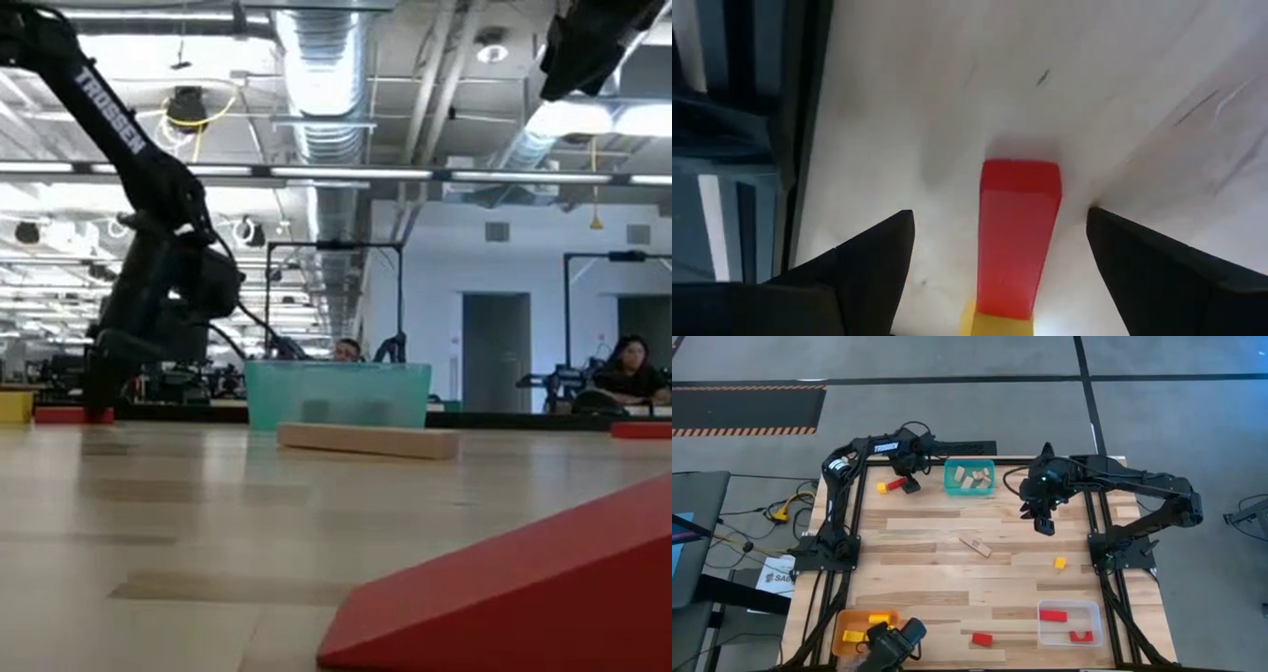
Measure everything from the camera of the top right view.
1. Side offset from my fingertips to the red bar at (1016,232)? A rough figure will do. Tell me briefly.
Should be 5 millimeters to the right.
